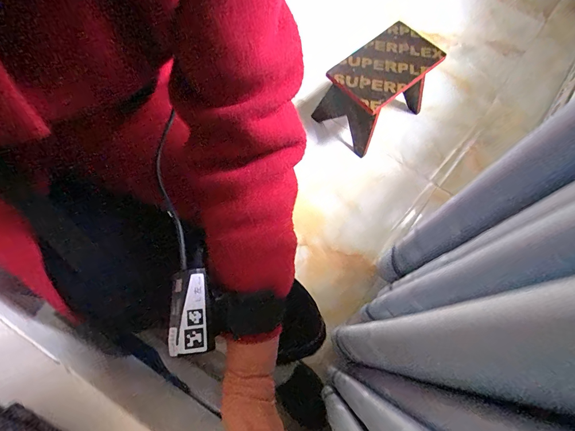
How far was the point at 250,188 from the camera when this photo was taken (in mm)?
316

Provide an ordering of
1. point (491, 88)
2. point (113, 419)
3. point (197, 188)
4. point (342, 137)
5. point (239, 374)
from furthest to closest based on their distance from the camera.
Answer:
point (491, 88) → point (342, 137) → point (113, 419) → point (197, 188) → point (239, 374)

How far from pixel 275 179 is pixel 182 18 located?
0.155m

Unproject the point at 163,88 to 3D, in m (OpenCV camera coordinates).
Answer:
(-0.121, -0.124, 0.329)

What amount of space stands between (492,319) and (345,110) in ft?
2.567

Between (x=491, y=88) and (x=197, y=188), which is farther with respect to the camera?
(x=491, y=88)

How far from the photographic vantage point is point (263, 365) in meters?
0.294

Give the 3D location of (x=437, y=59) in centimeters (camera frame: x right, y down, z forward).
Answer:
(36.2, -37.7, 81.2)

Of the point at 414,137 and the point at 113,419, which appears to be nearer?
the point at 113,419

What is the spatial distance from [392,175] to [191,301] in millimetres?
785

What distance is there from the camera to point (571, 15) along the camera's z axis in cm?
103.1

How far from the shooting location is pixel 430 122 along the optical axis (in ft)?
3.420

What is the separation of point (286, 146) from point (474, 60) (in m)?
1.183

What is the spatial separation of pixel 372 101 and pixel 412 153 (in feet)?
0.947

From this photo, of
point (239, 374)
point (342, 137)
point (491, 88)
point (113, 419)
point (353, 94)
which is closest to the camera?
point (239, 374)

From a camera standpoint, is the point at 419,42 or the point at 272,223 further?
the point at 419,42

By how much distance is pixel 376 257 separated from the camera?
83.6cm

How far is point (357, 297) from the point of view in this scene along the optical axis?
813mm

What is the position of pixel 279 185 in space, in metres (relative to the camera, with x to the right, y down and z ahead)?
(-0.007, -0.027, 0.307)

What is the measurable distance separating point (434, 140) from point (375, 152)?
205 millimetres

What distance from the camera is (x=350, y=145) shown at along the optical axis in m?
0.953

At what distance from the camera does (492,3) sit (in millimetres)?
1227

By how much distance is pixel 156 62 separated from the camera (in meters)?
0.322
